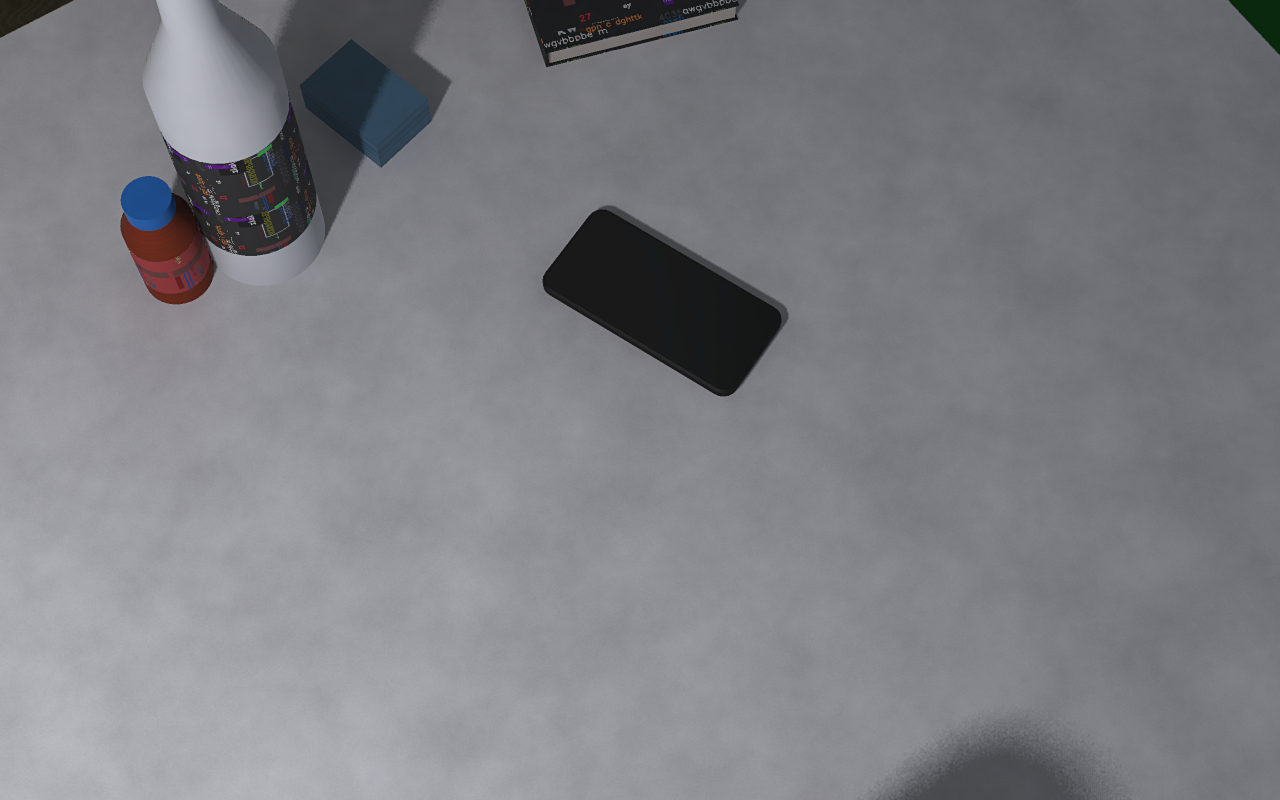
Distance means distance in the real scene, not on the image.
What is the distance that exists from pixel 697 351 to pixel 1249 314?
1.150ft

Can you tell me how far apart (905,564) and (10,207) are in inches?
24.16

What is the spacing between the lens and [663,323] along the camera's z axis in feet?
4.113

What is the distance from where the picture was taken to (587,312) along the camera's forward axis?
49.51 inches

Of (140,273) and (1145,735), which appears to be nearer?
(1145,735)

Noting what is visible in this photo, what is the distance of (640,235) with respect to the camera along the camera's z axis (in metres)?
1.279

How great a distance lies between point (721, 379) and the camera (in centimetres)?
123.8

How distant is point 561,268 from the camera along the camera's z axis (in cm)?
126.9

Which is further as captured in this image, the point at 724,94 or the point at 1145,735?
the point at 724,94

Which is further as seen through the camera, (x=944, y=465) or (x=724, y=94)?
(x=724, y=94)

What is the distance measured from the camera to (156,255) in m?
1.207

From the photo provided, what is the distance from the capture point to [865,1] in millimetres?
1363

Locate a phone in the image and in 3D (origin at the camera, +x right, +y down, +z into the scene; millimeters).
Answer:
[662,302], at (14, -61, 1260)

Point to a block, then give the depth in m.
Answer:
(366, 103), 1.296 m

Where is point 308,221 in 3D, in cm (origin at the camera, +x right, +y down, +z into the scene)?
(-20.5, -11.0, 124.1)

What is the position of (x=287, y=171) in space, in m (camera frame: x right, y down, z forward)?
(-0.207, -0.134, 1.178)

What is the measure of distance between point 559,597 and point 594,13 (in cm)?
40.3

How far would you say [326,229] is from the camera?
1.289 metres

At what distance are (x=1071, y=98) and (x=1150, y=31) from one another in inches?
3.10
